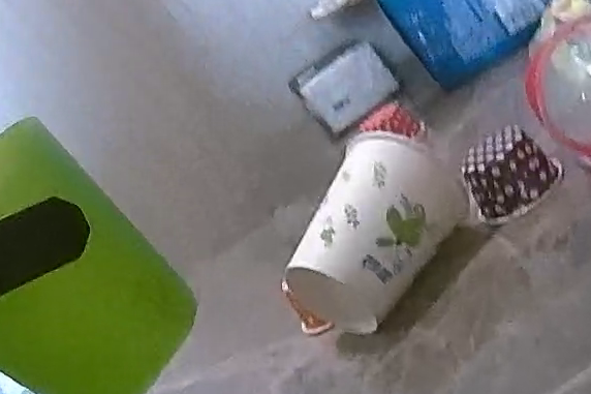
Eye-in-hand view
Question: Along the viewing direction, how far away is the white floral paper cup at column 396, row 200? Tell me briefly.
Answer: 366mm, roughly.

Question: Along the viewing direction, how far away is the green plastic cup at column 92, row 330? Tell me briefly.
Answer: 223mm, roughly.

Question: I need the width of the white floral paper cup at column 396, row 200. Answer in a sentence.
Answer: It measures about 57mm.

